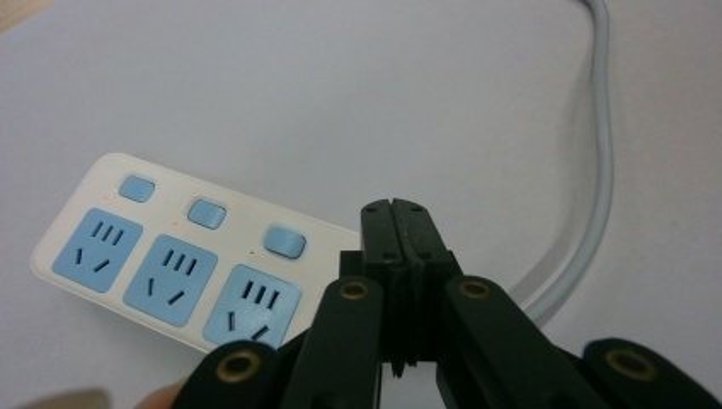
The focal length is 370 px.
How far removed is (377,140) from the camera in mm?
221

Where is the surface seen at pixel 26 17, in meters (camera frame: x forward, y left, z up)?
(0.290, 0.264, 0.147)

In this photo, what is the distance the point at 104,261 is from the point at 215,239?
5.4cm

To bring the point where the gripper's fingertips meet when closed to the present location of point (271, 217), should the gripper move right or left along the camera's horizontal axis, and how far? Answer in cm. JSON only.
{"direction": "left", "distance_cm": 5.2}

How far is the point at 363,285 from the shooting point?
2.92 inches

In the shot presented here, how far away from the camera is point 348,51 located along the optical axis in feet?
0.82

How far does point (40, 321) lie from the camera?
0.645ft

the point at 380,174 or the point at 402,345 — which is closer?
the point at 402,345

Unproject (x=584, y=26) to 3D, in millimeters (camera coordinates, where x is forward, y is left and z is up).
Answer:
(240, -147, 117)

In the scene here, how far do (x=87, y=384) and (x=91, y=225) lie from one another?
79 mm

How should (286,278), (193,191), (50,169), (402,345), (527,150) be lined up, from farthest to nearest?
(50,169) > (527,150) > (193,191) > (286,278) > (402,345)

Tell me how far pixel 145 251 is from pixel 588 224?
221 millimetres

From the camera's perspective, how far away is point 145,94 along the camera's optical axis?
25.0cm

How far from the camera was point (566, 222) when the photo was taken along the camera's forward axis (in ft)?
0.63

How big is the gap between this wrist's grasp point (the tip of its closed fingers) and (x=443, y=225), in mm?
91

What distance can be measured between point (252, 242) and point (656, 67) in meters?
0.26

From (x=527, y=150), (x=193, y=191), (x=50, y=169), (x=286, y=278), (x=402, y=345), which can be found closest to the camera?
(x=402, y=345)

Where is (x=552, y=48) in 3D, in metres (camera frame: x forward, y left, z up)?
(0.236, -0.123, 0.100)

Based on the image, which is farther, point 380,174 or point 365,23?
point 365,23

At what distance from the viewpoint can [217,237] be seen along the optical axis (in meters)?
0.17

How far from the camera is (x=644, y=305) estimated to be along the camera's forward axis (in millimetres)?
174

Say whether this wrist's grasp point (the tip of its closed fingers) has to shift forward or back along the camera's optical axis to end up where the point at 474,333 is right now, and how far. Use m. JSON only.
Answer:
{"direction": "back", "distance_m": 0.053}

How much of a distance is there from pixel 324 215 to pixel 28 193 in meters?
0.19

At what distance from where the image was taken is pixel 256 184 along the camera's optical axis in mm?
217

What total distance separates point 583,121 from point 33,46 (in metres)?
0.39

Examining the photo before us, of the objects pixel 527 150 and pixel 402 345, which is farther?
pixel 527 150

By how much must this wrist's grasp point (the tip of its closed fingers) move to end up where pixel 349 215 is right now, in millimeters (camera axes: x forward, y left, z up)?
(91, 16, 2)
